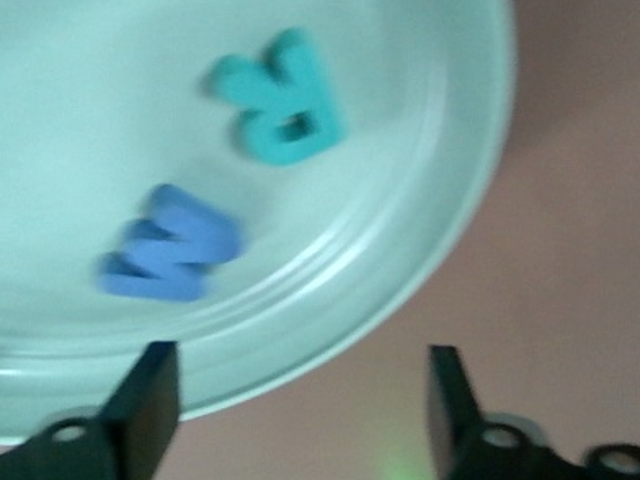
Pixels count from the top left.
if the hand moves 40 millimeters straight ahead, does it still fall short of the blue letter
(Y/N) N
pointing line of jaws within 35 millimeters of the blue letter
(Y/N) N
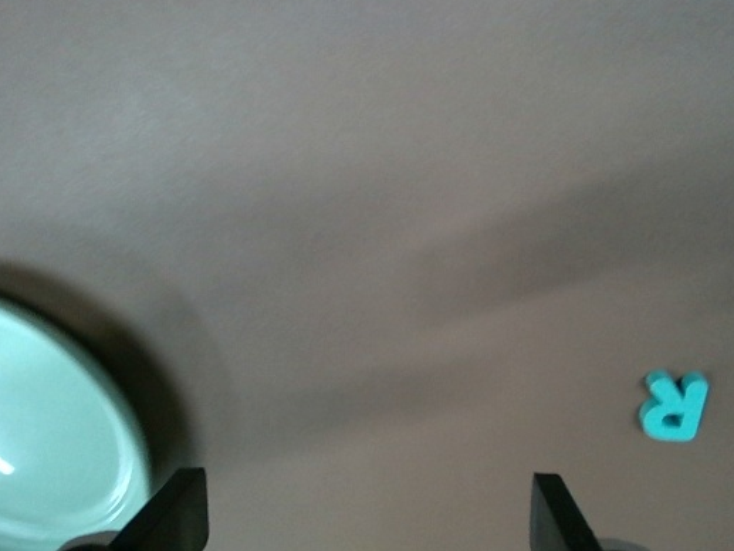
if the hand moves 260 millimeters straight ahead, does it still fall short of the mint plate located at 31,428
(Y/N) N
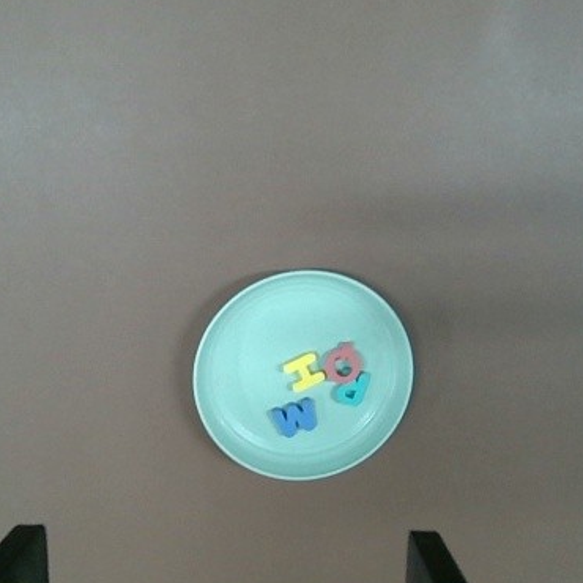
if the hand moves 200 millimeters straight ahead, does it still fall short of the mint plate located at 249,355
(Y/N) Y
